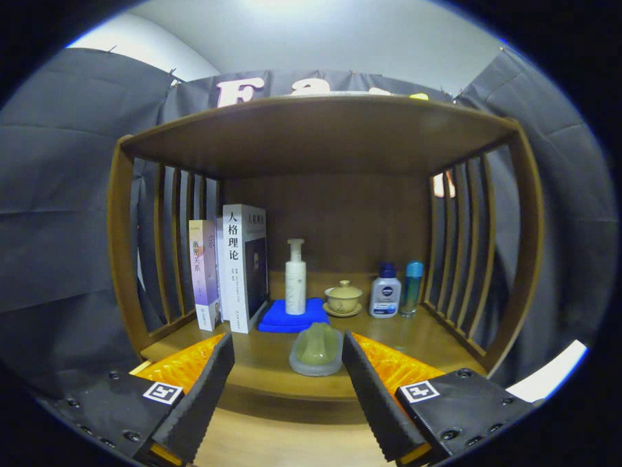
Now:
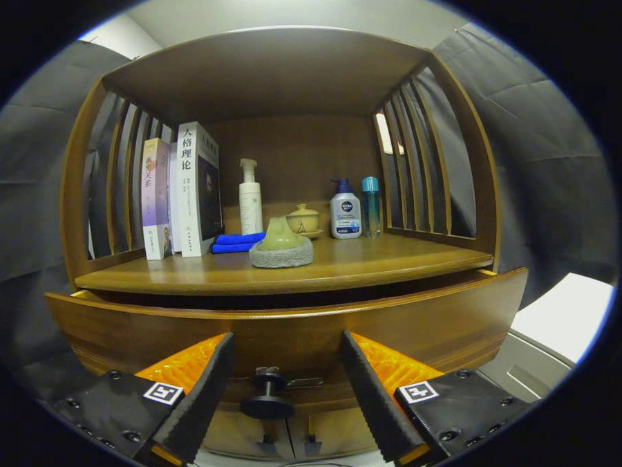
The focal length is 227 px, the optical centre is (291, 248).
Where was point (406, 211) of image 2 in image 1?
[444, 293]
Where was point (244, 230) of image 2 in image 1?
[288, 306]
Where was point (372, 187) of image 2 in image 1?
[415, 273]
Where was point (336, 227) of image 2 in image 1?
[373, 309]
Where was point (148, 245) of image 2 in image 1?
[200, 319]
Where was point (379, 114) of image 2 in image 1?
[437, 177]
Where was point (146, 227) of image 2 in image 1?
[199, 306]
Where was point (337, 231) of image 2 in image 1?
[374, 312]
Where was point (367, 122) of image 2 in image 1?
[423, 182]
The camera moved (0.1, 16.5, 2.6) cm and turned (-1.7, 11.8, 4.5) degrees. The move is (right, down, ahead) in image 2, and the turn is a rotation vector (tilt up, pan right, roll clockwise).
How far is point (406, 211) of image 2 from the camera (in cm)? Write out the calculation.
In image 1: (444, 293)
Lens distortion: too large to triangulate
Depth ≈ 42.7 cm
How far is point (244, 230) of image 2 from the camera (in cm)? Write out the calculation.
In image 1: (288, 306)
Lens distortion: too large to triangulate
Depth ≈ 42.5 cm
